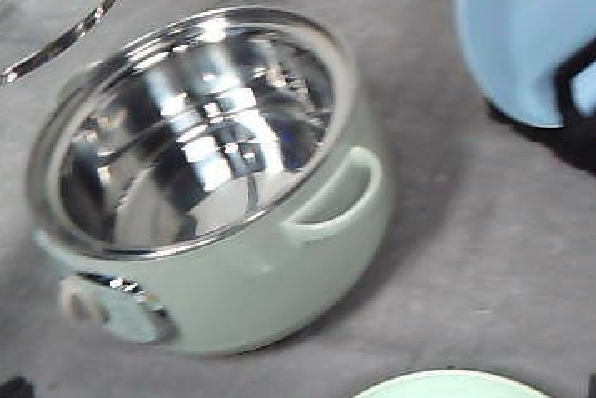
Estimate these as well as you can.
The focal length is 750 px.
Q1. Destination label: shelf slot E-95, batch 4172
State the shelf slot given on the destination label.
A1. Shelf slot E-95

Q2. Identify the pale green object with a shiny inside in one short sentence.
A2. It is a round, pot-like container with a stainless steel lining.

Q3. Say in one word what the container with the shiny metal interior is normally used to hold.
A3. Food

Q4. how wide the item at pixel (210, 179) is?
A4. ~0.227 m.

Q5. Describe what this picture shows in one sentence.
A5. An open, pale green container with a metal lining sits tilted in view on a grey surface, with parts of a blue object and a light green round object at the edges.

Q6. Estimate how far from the lens the item at pixel (210, 179) is.
A6. ~0.612 m.

